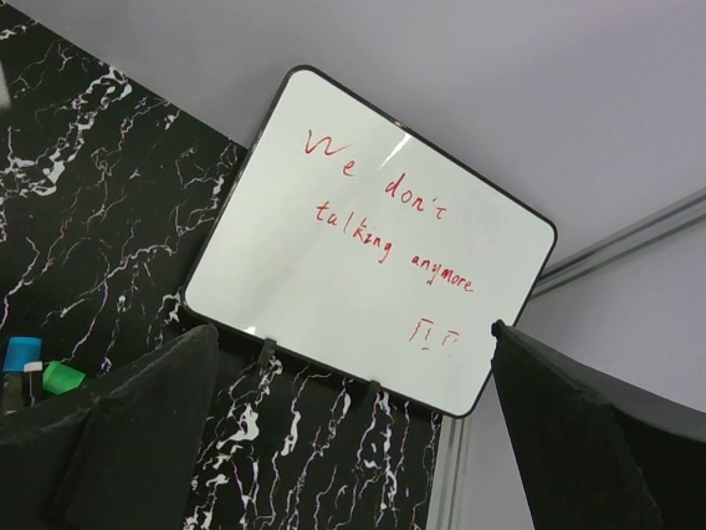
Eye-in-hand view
Q1. Does the green-capped marker at column 60, row 378 lie closer than 100cm to the tips of the claw?
A1. yes

Q2. Does the white whiteboard at column 292, row 270 lie closer than 90cm to the tips of the claw?
A2. yes

